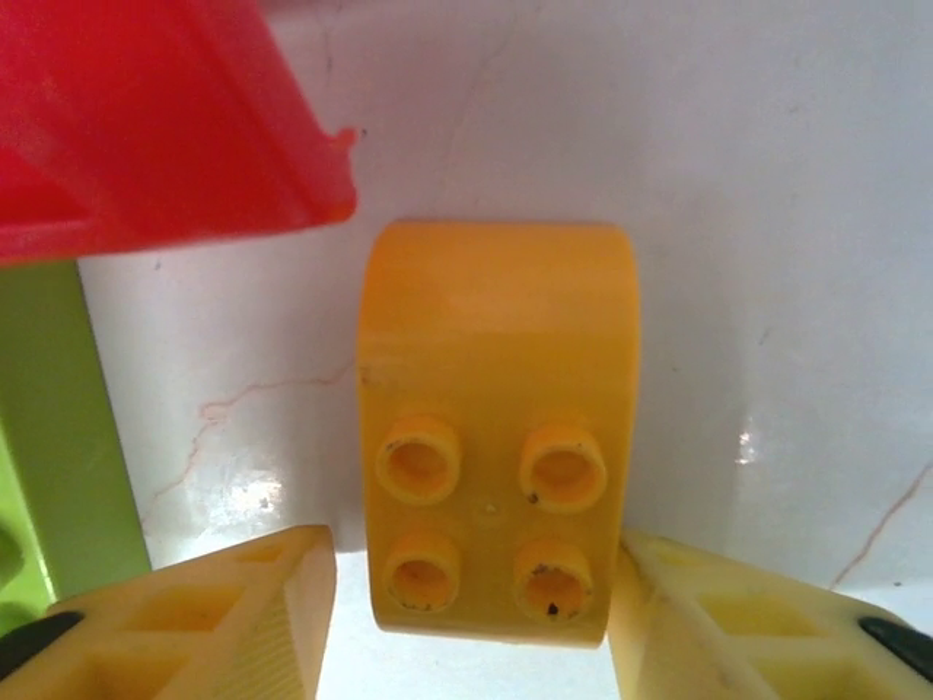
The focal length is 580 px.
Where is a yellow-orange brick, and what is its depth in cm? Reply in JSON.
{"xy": [494, 379], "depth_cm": 6.6}
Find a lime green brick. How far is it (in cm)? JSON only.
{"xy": [59, 422], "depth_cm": 8.3}
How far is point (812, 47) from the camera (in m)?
0.07
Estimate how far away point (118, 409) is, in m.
0.09
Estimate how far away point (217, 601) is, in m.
0.07
